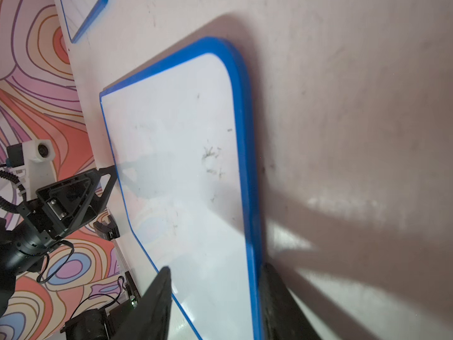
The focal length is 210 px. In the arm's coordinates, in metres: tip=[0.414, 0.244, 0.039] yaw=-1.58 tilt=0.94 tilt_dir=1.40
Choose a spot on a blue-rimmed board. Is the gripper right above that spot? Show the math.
Blue-rimmed board: pixel (177, 112)
Spot straight below the gripper: (252, 256)
Offset right in the image ≈ -0.054 m
Offset up in the image ≈ 0.062 m
Image right, in the arm's axes = (cos(yaw), sin(yaw)) = (cos(-1.58), sin(-1.58)) = (-0.009, -1.000)
Image up, in the arm's axes = (-sin(yaw), cos(yaw)) = (1.000, -0.009)
Move = offset right × image right + offset up × image up = -0.054 × (-0.009, -1.000) + 0.062 × (1.000, -0.009) = (0.062, 0.053) m
Goal = tip + move = (0.414, 0.244) + (0.062, 0.053) = (0.476, 0.297) m
Distance to move = √(0.062² + 0.053²) = 0.082 m
Lined up (within 0.02 m)? 0.082 ≥ 0.02, so no
